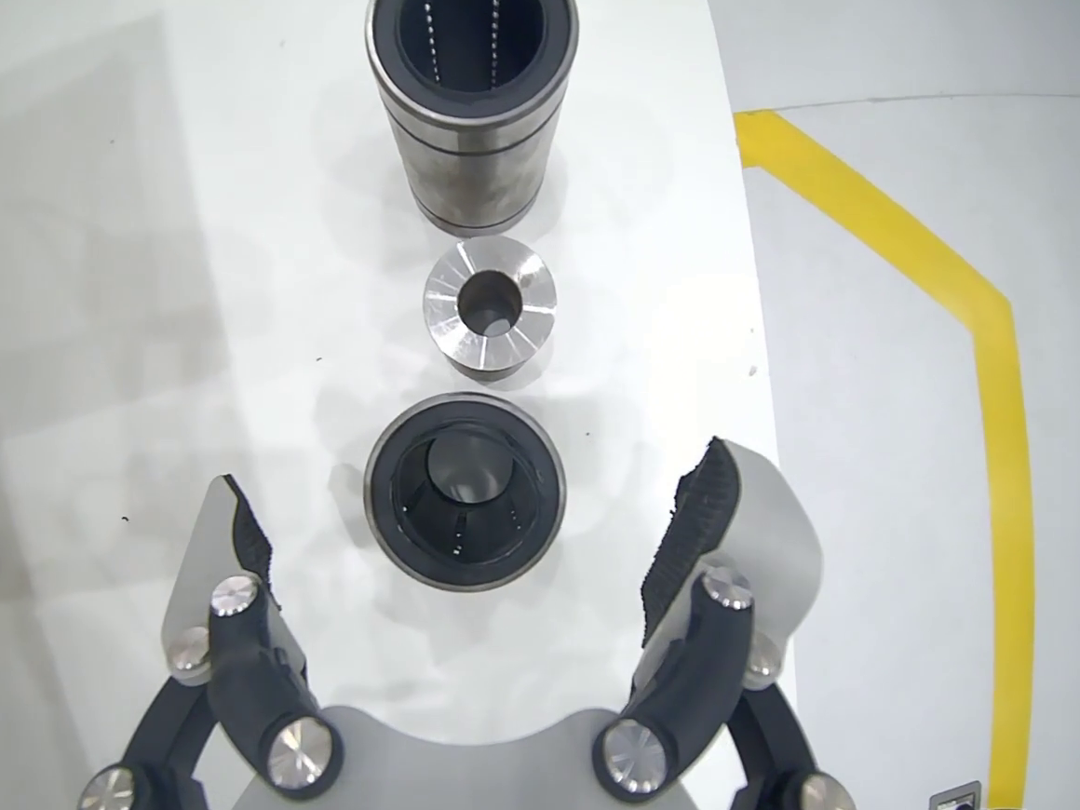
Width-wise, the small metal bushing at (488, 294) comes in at 1.5 inches.
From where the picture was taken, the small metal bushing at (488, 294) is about 5.0 inches away.
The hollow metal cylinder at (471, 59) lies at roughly 5.1 inches from the camera.
